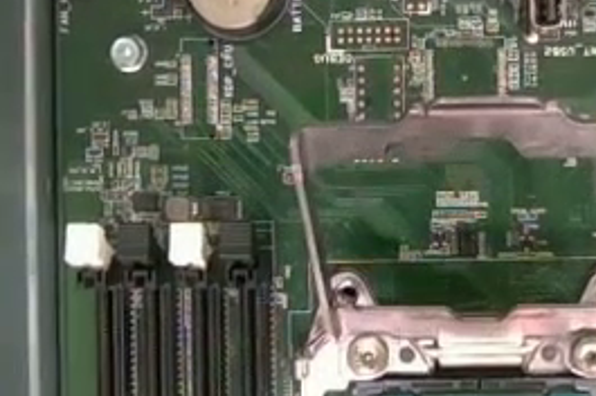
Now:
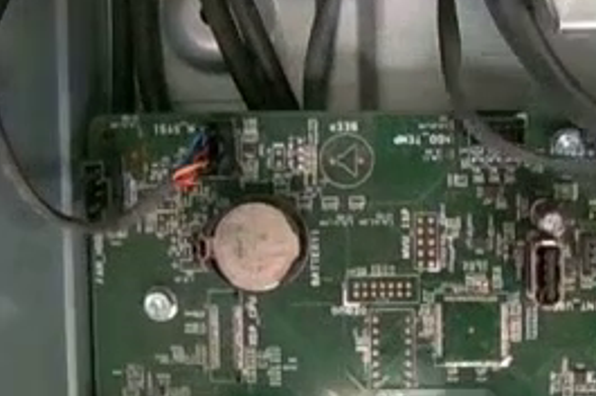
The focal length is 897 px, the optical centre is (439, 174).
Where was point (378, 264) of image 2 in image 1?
[365, 8]
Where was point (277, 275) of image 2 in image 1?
[254, 11]
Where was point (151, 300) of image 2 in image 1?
[119, 47]
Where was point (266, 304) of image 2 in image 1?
[243, 53]
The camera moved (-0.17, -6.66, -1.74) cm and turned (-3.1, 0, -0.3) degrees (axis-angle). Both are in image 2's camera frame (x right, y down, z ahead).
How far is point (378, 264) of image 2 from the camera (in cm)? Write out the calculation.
In image 1: (365, 8)
Lens distortion: small
Without the rotation = (365, 8) rotated by (3.1, 0, 0.3) degrees = (365, -43)
Disparity in y = -43 - 264 = -307 px
Pixels from centre = -43 - 174 = -217 px
Depth = (focal length * move down - pixels from centre * move ahead) / disparity = (897 * (-6.66) - (-217) * (-1.74)) / (-307) = (-5974.02 - 377.58) / (-307) = -6351.6 / (-307) = 20.7 cm
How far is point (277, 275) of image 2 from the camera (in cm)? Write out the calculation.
In image 1: (254, 11)
Lens distortion: small
Without the rotation = (254, 11) rotated by (3.1, 0, 0.3) degrees = (253, -41)
Disparity in y = -41 - 275 = -316 px
Pixels from centre = -41 - 174 = -215 px
Depth = (focal length * move down - pixels from centre * move ahead) / disparity = (897 * (-6.66) - (-215) * (-1.74)) / (-316) = (-5974.02 - 374.1) / (-316) = -6348.12 / (-316) = 20.1 cm
